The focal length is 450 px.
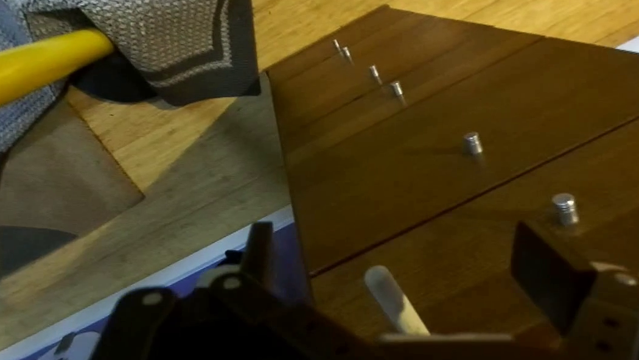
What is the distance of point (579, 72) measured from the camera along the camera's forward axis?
1.427 feet

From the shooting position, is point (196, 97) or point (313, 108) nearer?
point (313, 108)

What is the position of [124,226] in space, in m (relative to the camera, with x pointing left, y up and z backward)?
(0.616, -0.146, -1.392)

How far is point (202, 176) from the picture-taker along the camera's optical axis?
4.446ft

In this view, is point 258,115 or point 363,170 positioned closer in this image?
point 363,170

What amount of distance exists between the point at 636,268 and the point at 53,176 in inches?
55.40

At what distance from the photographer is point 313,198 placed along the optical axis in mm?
478

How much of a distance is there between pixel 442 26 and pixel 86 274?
1315 mm

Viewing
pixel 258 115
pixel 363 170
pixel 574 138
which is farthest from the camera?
pixel 258 115

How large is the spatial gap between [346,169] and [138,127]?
3.136 ft

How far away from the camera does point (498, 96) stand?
470 millimetres

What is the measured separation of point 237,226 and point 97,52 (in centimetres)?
70.3

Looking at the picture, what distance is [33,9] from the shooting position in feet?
2.844

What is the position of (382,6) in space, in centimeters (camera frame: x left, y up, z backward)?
(-16.6, 46.1, -120.0)

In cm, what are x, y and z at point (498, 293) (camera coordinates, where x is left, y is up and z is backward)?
(-10.6, -6.7, -26.7)

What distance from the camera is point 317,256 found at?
38.3 cm

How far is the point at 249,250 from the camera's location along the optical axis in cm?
13.5

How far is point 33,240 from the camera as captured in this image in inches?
53.80

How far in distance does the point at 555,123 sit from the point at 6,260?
158.3 centimetres

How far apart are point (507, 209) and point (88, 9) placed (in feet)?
2.911

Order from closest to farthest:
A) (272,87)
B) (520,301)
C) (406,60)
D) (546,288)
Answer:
(546,288) < (520,301) < (406,60) < (272,87)

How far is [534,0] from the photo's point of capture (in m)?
1.269

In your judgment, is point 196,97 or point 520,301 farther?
point 196,97
